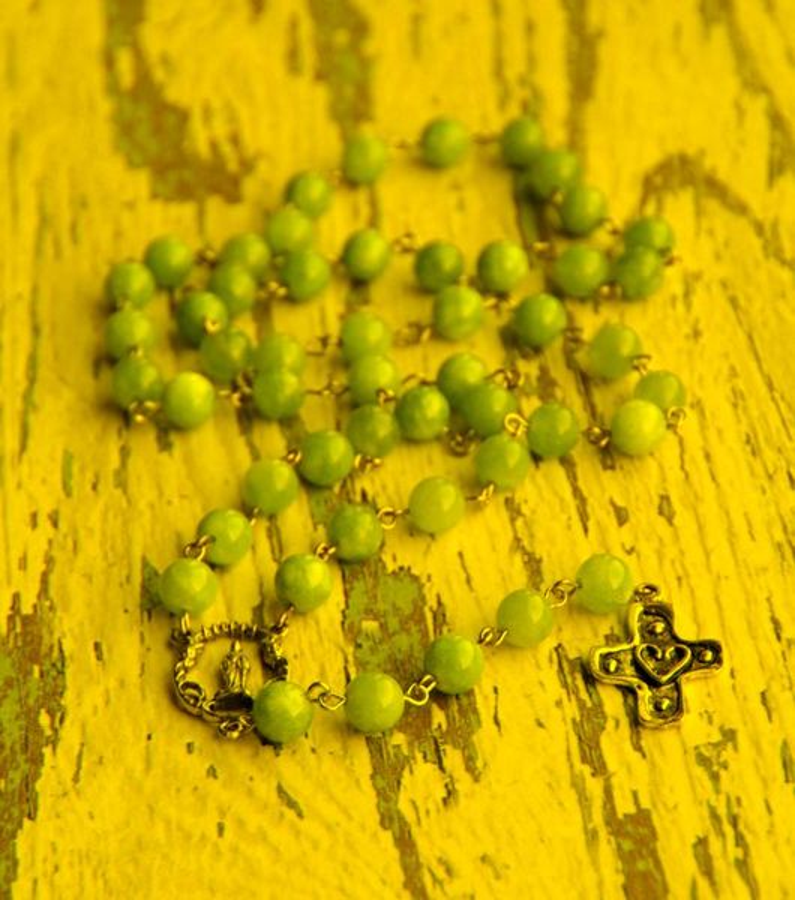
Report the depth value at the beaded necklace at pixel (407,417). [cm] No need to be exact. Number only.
36

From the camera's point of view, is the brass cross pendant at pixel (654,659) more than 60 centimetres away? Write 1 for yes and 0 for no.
0

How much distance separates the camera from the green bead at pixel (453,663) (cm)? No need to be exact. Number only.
33

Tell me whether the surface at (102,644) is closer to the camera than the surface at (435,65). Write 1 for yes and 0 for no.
1

